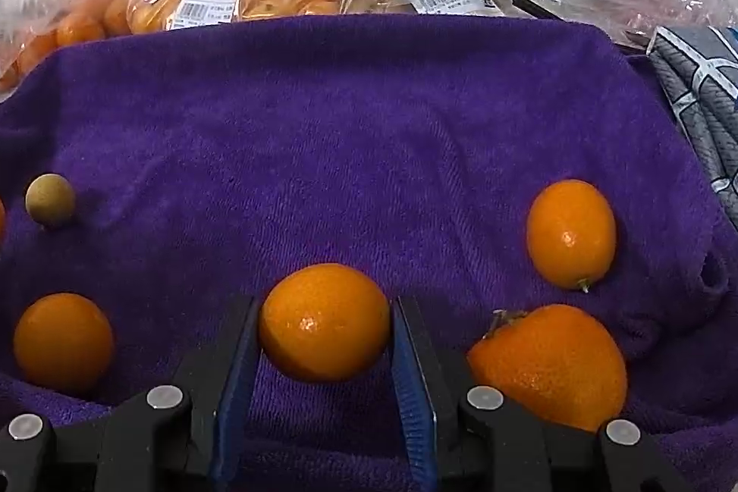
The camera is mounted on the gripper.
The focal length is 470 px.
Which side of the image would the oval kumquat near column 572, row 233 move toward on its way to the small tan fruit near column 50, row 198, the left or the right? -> left
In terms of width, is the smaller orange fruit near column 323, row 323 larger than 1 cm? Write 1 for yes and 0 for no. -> 1
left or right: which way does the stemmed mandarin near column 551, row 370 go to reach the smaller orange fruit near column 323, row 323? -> left
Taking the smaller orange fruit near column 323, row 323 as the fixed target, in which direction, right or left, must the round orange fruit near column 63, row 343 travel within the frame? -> right
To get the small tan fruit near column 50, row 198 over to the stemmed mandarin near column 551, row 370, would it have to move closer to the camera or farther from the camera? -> closer
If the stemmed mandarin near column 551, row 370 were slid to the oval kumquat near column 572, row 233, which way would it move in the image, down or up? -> up
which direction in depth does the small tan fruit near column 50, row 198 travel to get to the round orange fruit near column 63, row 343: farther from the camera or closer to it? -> closer
